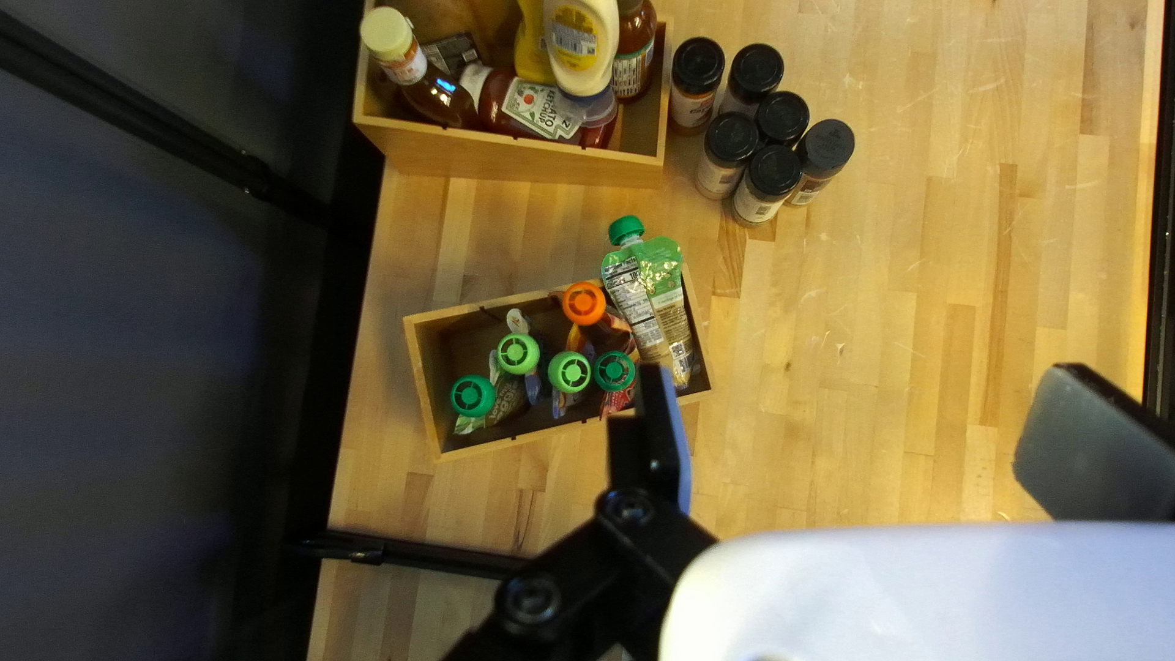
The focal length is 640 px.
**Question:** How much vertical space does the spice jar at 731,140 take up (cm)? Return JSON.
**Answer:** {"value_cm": 10.8}

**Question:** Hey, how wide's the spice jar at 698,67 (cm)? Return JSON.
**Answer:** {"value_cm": 4.1}

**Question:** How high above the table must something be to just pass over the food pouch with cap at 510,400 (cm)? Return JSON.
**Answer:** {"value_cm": 4.0}

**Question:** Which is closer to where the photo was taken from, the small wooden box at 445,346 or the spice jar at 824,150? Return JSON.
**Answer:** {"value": "spice jar"}

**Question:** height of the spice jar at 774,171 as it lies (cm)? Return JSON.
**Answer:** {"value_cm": 11.0}

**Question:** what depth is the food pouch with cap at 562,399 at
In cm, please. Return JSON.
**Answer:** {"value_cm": 61.5}

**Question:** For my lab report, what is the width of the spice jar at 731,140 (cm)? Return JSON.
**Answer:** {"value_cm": 3.9}

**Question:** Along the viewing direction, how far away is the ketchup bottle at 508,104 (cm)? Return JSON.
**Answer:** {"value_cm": 60.9}

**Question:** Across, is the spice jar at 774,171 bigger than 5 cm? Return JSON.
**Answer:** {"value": false}

